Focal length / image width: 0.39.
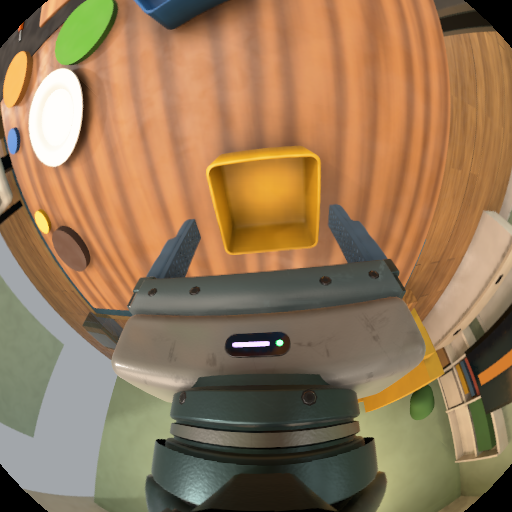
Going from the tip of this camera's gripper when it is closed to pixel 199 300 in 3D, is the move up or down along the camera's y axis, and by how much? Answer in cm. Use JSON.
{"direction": "down", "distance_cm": 4.6}

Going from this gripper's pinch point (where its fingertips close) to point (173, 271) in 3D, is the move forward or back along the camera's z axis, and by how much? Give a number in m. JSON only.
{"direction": "back", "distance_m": 0.046}

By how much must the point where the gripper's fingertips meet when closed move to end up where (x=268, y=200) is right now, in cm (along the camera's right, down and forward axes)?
(0.8, -3.0, 4.5)

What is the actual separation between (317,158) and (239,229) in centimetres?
12.1

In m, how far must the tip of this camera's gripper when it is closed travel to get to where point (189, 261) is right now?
0.067

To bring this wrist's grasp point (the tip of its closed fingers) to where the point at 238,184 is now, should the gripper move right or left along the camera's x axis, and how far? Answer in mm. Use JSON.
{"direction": "left", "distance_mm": 23}

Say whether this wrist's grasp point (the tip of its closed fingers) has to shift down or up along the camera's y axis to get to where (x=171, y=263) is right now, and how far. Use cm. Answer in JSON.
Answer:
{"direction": "down", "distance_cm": 3.4}

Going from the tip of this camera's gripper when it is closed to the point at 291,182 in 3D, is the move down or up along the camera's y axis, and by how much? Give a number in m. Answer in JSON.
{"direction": "up", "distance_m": 0.047}

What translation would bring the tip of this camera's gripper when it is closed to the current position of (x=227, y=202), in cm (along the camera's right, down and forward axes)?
(-3.6, -2.8, 4.3)

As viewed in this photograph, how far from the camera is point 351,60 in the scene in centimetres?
10.7

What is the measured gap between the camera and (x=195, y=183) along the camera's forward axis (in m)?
0.196

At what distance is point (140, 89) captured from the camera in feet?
0.411

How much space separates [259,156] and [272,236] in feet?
0.294

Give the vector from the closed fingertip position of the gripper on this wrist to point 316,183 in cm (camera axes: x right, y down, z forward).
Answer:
(4.4, -3.0, -1.1)

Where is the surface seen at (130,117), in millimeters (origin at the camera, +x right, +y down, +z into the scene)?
(-132, -145, 143)

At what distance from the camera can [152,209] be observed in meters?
0.214

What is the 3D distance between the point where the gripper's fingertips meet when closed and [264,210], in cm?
5.7

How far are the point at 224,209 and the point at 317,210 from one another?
8.8 centimetres

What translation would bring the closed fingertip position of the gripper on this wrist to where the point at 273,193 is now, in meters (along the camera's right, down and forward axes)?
(0.013, -0.037, 0.040)

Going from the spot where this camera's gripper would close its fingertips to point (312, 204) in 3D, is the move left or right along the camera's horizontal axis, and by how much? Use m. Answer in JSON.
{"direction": "right", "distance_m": 0.047}
